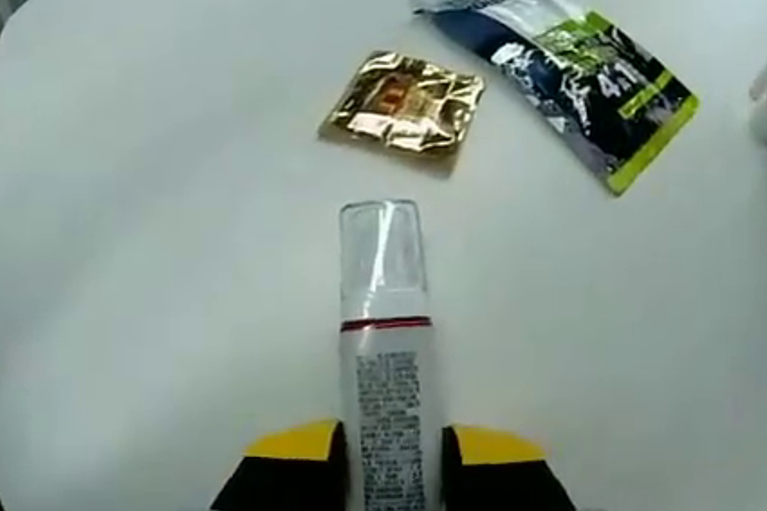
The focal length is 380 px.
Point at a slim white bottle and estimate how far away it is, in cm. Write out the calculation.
Position in the image: (381, 291)
Edge pixels: (340, 389), (439, 385)
Size in the image = √((439 − 340)² + (389 − 385)²) = 99 px
Physical size ≈ 2.9 cm
Depth = focal length × physical size / size in the image = 380 × 2.9 / 99 = 11.1 cm
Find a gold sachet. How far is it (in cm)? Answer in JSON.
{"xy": [403, 100], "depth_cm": 17.4}
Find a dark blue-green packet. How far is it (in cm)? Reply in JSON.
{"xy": [574, 73], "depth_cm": 17.6}
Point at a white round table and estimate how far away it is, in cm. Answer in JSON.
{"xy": [161, 271], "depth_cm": 15.1}
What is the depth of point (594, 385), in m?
0.127
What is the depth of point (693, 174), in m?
0.157
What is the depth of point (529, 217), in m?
0.152
